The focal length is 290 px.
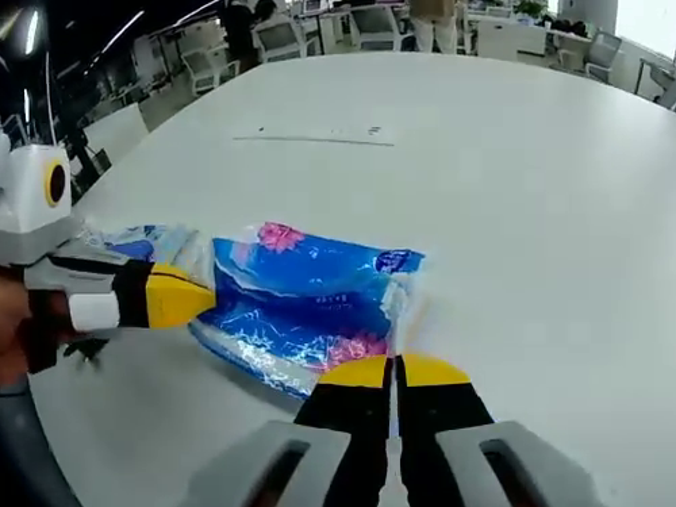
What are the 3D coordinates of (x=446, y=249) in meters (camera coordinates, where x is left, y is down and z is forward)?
(-0.086, -0.002, 0.215)

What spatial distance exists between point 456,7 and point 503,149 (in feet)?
8.024

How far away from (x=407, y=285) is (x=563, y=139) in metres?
0.350

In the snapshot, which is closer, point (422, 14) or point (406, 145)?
point (406, 145)

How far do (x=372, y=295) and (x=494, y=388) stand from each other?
9.6 cm

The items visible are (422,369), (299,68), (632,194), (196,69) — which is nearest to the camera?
(422,369)

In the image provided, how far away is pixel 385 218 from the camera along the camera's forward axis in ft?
0.822

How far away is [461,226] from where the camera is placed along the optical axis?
0.741 ft

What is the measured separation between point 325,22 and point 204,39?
3.089 m

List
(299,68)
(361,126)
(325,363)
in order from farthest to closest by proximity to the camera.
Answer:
(299,68)
(361,126)
(325,363)

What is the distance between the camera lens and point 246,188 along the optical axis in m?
0.329

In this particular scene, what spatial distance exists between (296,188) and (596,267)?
0.308 m

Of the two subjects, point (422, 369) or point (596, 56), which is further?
point (596, 56)

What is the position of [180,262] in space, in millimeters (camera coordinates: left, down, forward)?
(167, 13, 268)

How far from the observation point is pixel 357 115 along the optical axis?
16.07 inches

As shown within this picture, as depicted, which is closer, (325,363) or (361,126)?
(325,363)

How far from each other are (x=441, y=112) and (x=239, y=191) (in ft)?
1.026

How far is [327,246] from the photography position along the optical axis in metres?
0.185

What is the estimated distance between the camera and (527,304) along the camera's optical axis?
16.7 centimetres

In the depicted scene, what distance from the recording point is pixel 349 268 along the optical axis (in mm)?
174

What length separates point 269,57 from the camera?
7.680 ft

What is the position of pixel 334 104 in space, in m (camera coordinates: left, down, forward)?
(0.014, -0.262, 0.459)

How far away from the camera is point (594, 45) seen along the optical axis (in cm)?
122.6
